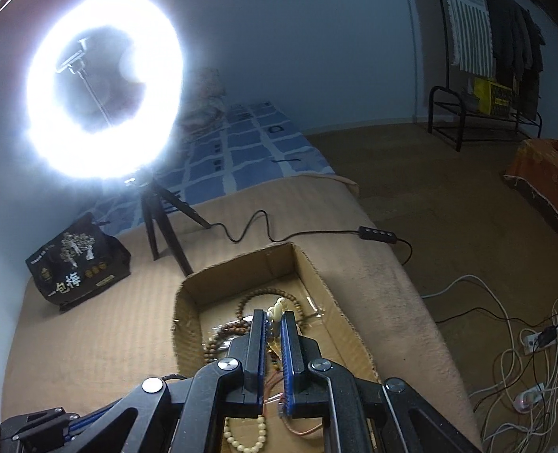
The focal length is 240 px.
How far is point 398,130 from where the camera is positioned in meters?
1.541

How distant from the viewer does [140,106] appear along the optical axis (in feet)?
0.790

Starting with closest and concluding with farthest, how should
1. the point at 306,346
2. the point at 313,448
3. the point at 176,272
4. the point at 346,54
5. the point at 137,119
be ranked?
the point at 306,346 < the point at 313,448 < the point at 137,119 < the point at 176,272 < the point at 346,54

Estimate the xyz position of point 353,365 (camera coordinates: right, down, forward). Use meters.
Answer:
(0.080, 0.143, 0.216)

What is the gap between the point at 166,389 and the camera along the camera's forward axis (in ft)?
0.192

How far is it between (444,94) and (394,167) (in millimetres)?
1032

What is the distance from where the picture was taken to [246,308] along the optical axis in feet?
1.028

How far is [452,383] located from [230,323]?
0.298 metres

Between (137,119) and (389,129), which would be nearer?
(137,119)

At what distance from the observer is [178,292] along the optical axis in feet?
0.928

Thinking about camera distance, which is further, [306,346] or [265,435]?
[265,435]

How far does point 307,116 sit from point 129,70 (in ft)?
5.024

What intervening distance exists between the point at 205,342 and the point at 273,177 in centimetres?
42.9

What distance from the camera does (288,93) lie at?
1448 millimetres

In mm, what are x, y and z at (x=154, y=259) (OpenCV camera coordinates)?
(-253, 62, 443)

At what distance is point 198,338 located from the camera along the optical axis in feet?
0.918

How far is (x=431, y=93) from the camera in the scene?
4.117 ft

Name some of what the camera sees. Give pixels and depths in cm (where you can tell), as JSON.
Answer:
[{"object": "open cardboard box", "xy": [309, 263], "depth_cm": 28.6}, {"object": "black printed bag", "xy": [77, 263], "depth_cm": 36.3}, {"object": "cream pearl necklace", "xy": [277, 308]}, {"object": "black tripod", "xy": [160, 223], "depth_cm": 35.5}, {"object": "cream bead bracelet", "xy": [247, 438]}]
